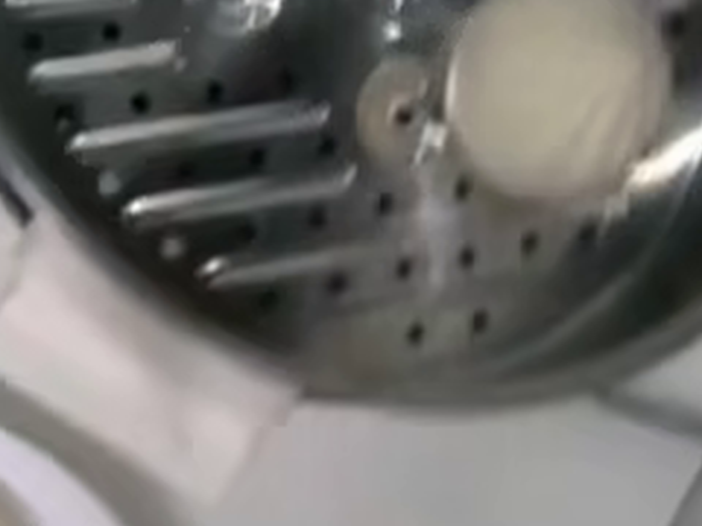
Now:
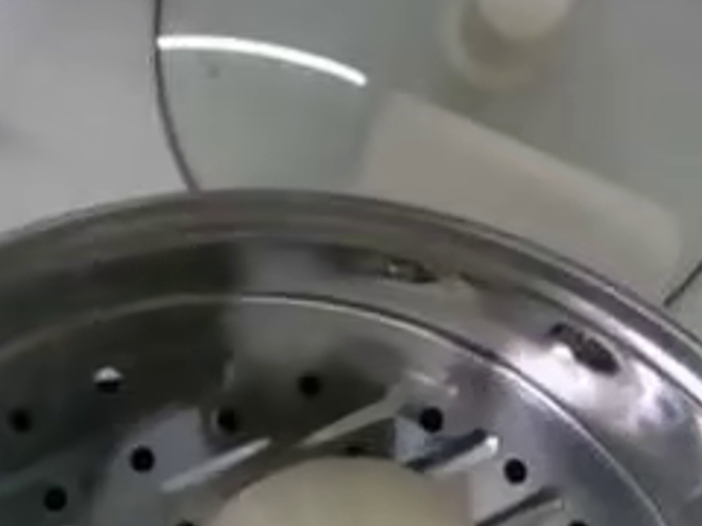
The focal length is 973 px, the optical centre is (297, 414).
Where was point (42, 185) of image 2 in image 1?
out of view
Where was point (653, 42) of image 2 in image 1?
out of view
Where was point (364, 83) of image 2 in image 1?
out of view
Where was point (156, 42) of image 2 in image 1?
out of view
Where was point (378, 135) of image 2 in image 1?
out of view
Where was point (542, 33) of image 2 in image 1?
out of view
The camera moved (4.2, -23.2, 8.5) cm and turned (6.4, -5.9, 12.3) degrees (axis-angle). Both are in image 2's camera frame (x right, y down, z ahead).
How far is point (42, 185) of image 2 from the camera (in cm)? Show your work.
Same point in image 1: out of view, so can't triangulate
Depth by eye ≈ 41.2 cm
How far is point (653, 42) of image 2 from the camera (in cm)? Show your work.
Same point in image 1: out of view, so can't triangulate
Depth by eye ≈ 46.3 cm
